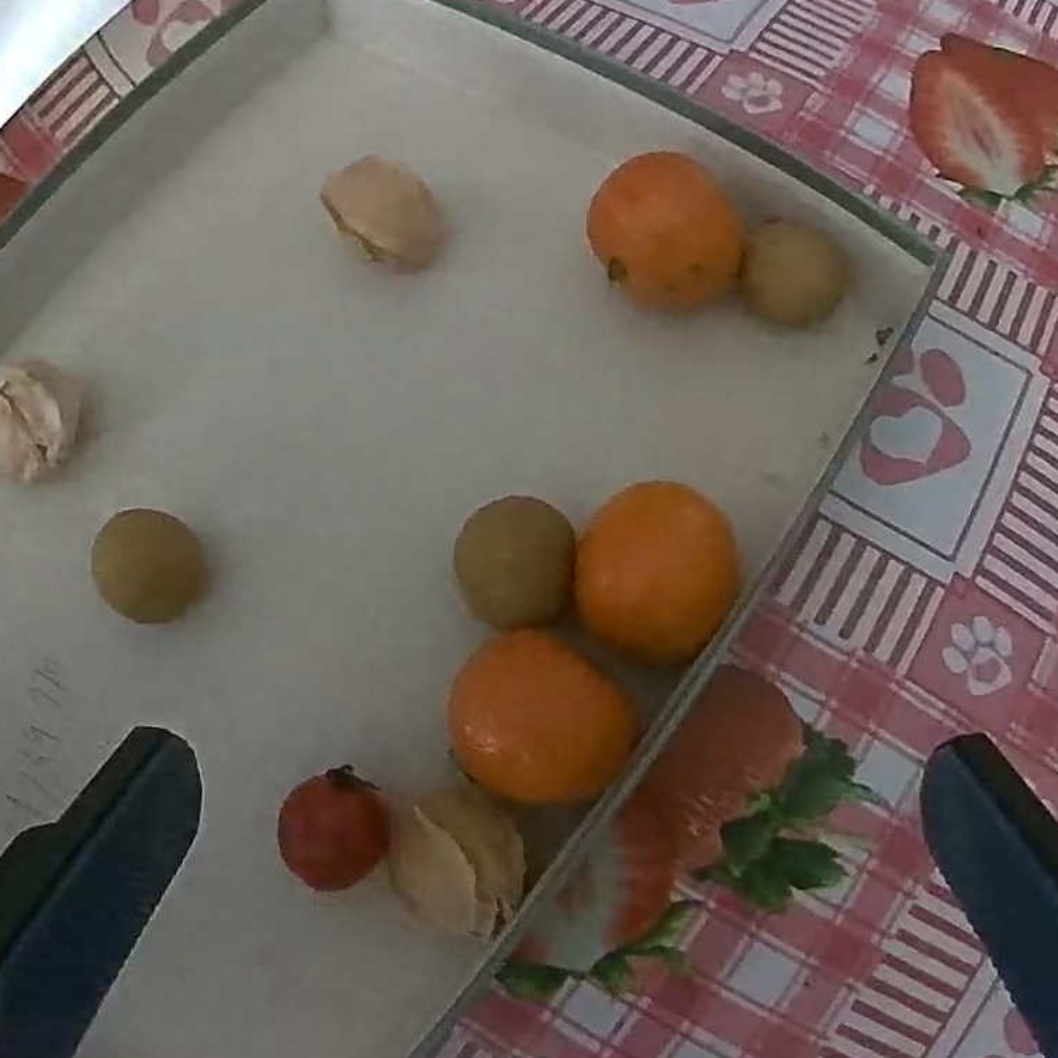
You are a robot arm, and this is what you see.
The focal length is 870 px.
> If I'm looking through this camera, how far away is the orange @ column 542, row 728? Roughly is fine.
6in
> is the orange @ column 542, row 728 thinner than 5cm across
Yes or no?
yes
